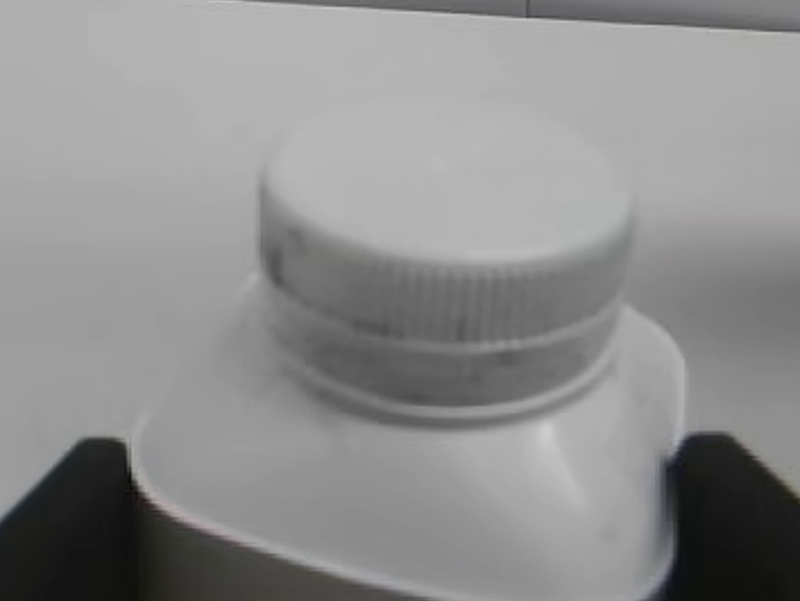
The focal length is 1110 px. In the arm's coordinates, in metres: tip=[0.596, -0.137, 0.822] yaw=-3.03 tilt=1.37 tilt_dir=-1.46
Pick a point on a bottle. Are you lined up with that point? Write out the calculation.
Bottle: pixel (402, 597)
Going straight down, the gripper lands: below the image
Gap right in the image ≈ 0.000 m
Gap up in the image ≈ -0.022 m, ignoring height (the point only appears above the landing spot because of the viewpoint)
Image right, in the arm's axes = (cos(yaw), sin(yaw)) = (cos(-3.03), sin(-3.03)) = (-0.994, -0.111)
Image up, in the arm's axes = (-sin(yaw), cos(yaw)) = (0.111, -0.994)
Move = gap right × image right + gap up × image up = 0.000 × (-0.994, -0.111) + (-0.022) × (0.111, -0.994) = (-0.002, 0.022) m
New position = tip + move = (0.596, -0.137) + (-0.002, 0.022) = (0.594, -0.115) m
Distance to move = √((-0.002)² + 0.022²) = 0.022 m
Lined up (within 0.02 m)? 0.022 ≥ 0.02, so no
